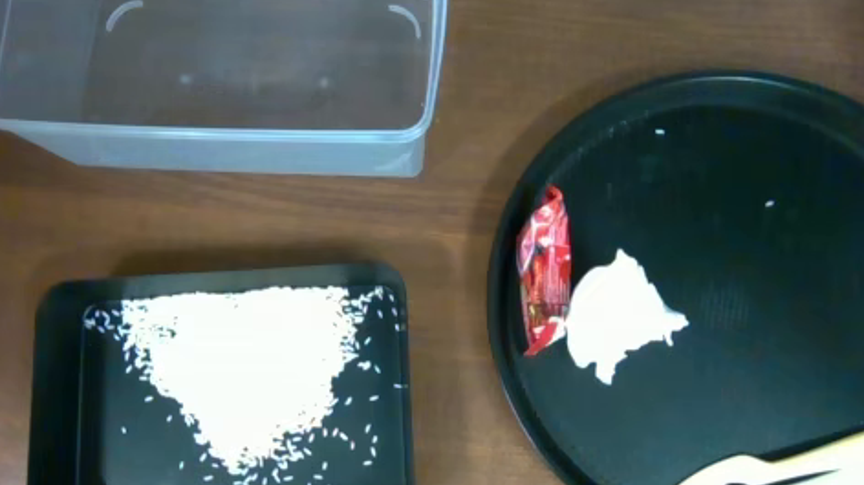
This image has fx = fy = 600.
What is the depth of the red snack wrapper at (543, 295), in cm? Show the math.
Real size ≈ 10.0 cm
Opposite edges: (543, 205), (543, 348)
Apparent size = 348 - 205 = 143 px
Depth = focal length · real size / apparent size = 600 · 10.0 / 143 = 42.0 cm
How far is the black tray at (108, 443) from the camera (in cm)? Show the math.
Real size ≈ 26.7 cm
Opposite edges: (31, 412), (408, 397)
Apparent size = √((408 - 31)² + (412 - 397)²) = 377 px
Depth = focal length · real size / apparent size = 600 · 26.7 / 377 = 42.5 cm
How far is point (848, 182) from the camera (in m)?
0.454
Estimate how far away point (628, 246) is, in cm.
45.3
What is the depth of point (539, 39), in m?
0.488
